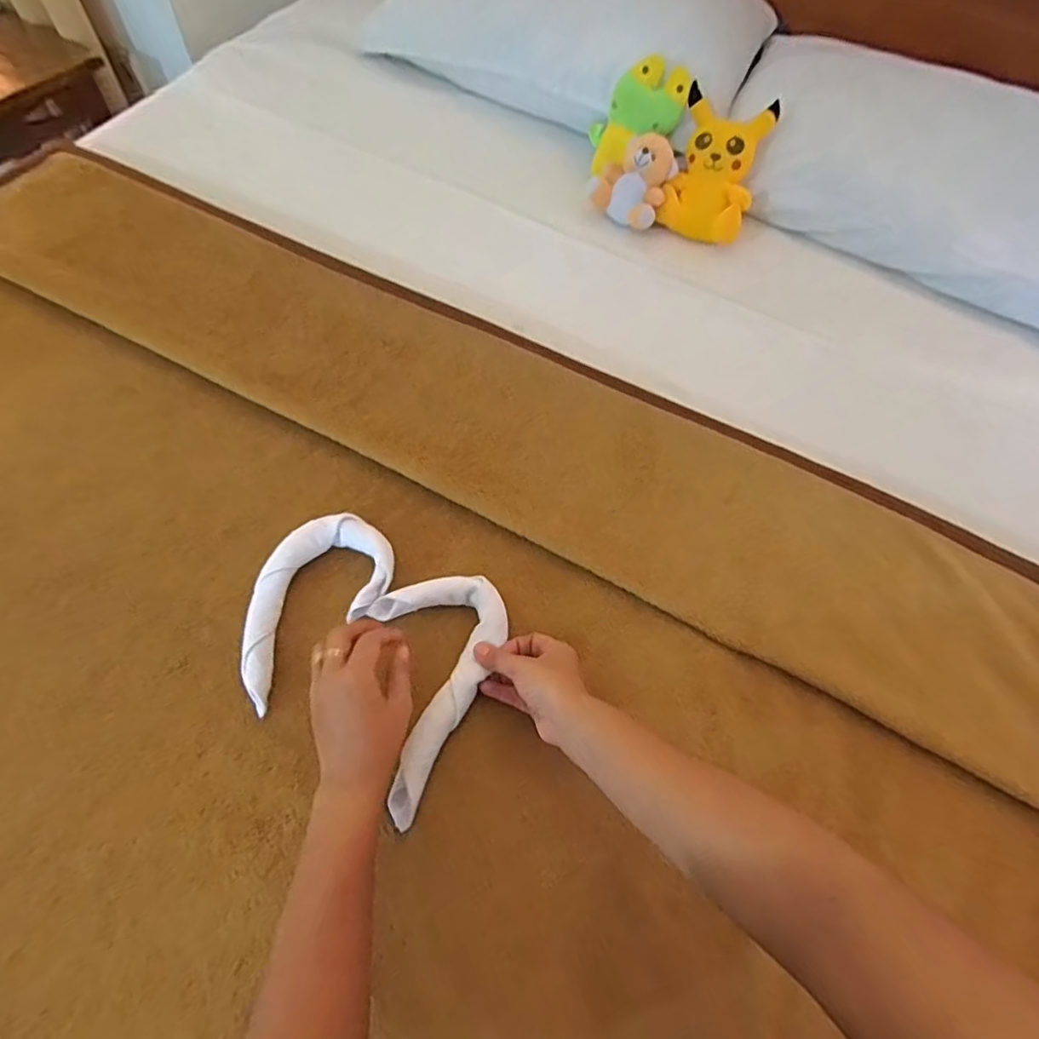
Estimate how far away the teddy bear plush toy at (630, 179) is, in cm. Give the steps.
Edges: (656, 133), (614, 222)
Actual size ≈ 14.9 cm
Size in the image = √((656 − 614)² + (222 − 133)²) = 98 px
Focal length ≈ 590 px
Depth = focal length × actual size ÷ size in the image = 590 × 14.9 ÷ 98 = 89.7 cm
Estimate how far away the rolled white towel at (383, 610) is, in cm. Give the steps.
Edges: (500, 594), (389, 814)
Actual size ≈ 23.3 cm
Size in the image = √((500 − 389)² + (814 − 594)²) = 246 px
Depth = focal length × actual size ÷ size in the image = 590 × 23.3 ÷ 246 = 55.9 cm
